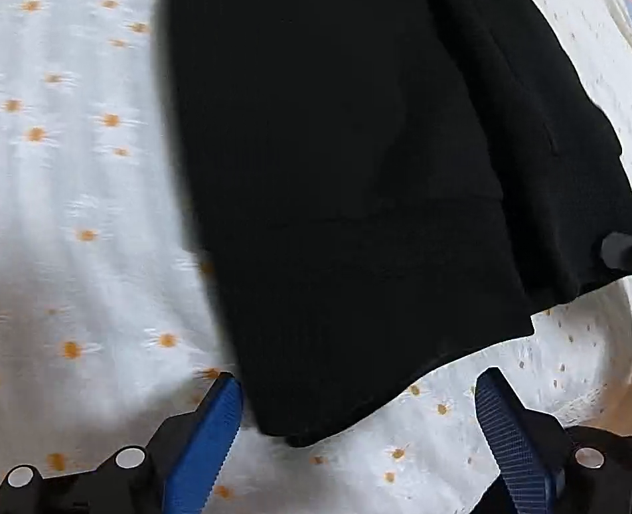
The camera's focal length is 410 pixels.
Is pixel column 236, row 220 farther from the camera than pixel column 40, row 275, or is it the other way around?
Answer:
Pixel column 236, row 220.
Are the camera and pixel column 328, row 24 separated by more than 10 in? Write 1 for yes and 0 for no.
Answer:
0
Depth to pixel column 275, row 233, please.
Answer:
5.0 in.
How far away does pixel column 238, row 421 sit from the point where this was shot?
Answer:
4.4 in.
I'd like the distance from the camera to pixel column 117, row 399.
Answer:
4.0 in.
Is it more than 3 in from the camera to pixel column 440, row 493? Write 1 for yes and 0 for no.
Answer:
1
